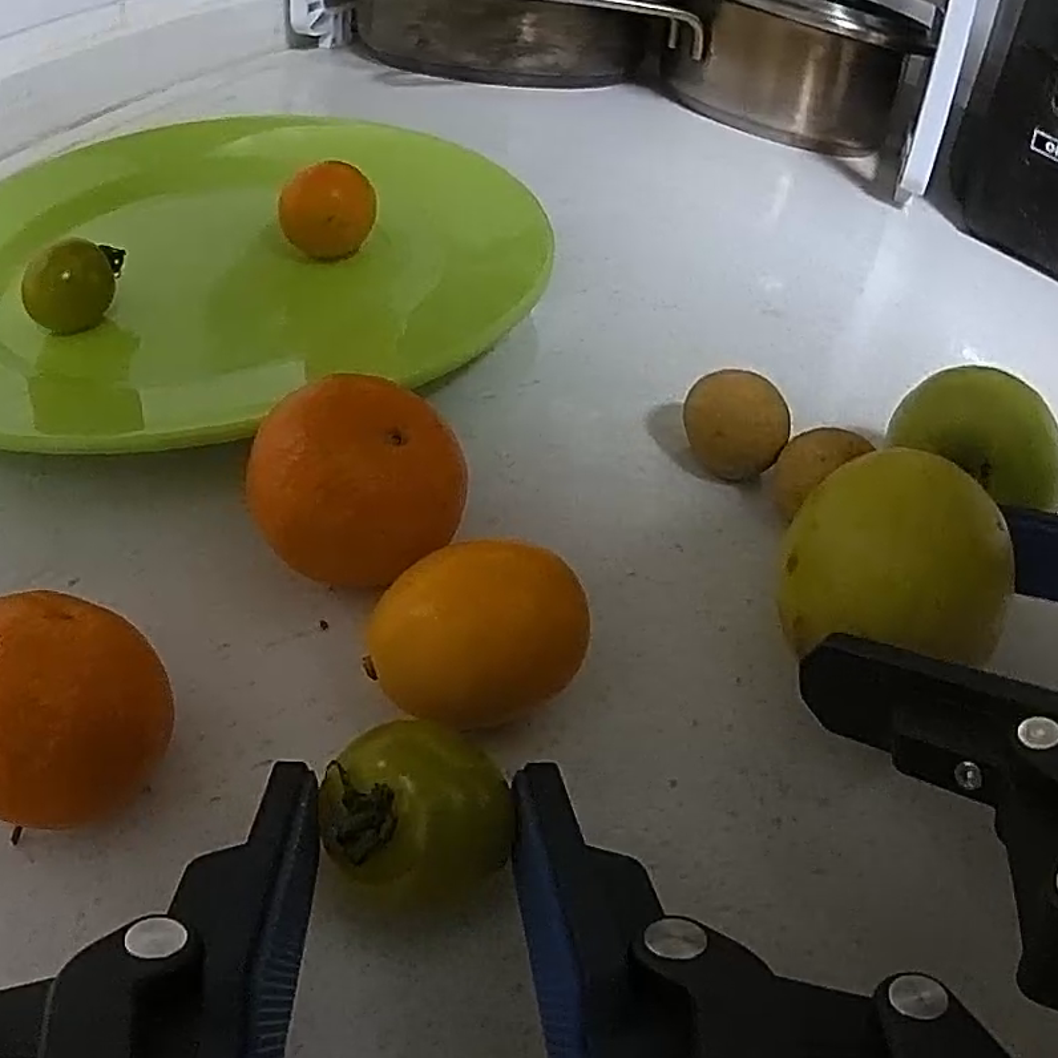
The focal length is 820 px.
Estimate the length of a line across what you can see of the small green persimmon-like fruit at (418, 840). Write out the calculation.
Real span ≈ 2.8 cm
Opposite edges: (404, 718), (426, 908)
Span in the image = √((426 - 404)² + (908 - 718)²) = 191 px
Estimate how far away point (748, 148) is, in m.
0.372
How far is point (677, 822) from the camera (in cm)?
13.4
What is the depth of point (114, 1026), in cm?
6.2
